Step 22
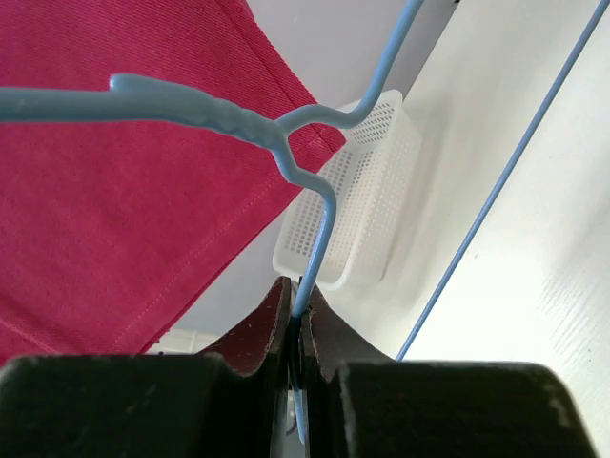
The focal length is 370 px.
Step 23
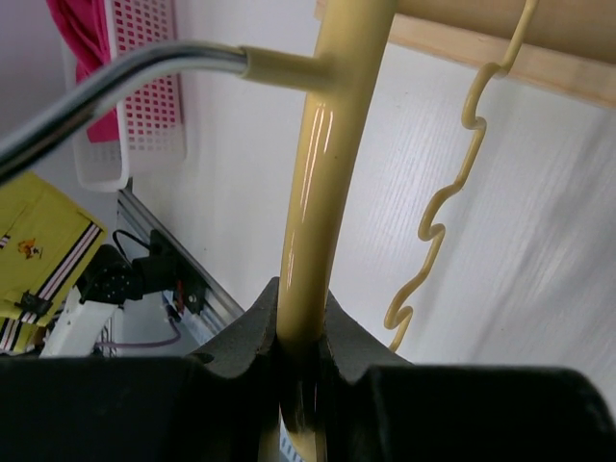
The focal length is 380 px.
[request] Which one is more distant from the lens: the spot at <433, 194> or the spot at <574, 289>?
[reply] spot at <433, 194>
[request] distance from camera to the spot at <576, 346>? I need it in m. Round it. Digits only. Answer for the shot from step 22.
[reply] 0.37
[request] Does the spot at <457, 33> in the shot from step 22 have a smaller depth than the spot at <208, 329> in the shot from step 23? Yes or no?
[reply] No.
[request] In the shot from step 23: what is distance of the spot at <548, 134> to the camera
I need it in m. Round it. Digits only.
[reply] 0.23
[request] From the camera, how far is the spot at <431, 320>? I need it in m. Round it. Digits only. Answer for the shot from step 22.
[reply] 0.53
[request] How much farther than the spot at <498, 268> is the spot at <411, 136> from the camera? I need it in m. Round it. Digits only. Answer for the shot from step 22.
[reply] 0.16
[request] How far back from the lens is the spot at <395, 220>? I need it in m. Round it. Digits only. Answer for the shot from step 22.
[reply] 0.63
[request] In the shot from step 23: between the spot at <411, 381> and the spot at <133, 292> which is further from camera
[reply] spot at <133, 292>
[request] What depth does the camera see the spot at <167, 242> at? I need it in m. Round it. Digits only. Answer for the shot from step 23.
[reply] 0.65
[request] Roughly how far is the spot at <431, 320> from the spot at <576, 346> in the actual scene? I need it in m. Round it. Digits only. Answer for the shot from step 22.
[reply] 0.18
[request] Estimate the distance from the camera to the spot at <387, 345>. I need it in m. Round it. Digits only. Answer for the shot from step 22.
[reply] 0.58
